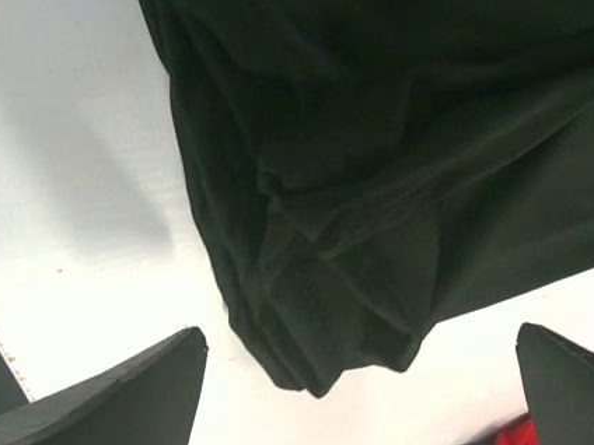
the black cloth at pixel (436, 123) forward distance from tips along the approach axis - 0.038 m
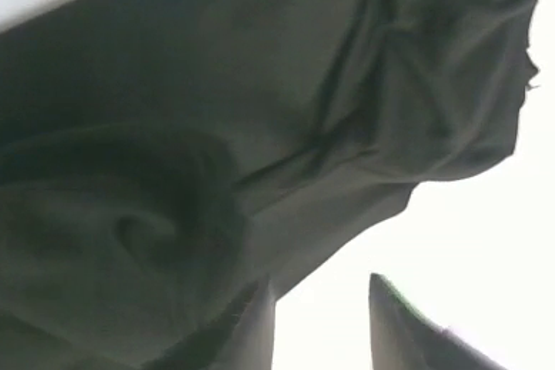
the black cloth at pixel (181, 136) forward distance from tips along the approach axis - 0.067 m
